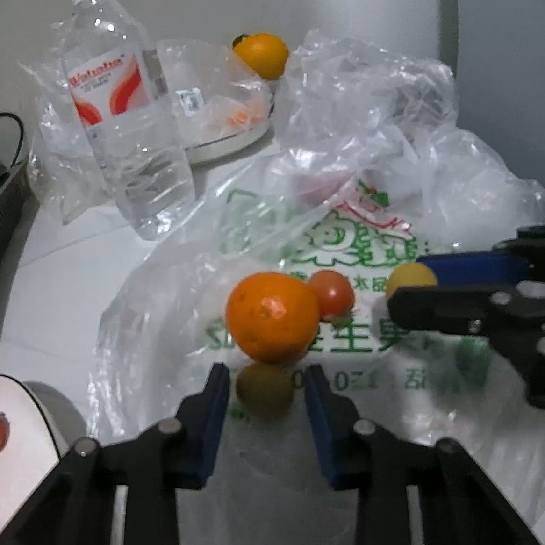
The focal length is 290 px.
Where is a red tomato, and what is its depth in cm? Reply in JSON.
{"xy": [331, 293], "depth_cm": 13.9}
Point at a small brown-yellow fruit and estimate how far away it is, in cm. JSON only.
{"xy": [265, 390], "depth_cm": 11.7}
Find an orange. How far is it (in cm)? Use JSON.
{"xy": [260, 54], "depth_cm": 31.2}
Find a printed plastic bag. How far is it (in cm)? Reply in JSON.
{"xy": [342, 225], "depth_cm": 19.5}
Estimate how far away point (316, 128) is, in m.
0.169
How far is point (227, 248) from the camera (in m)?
0.167
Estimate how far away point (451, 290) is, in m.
0.086
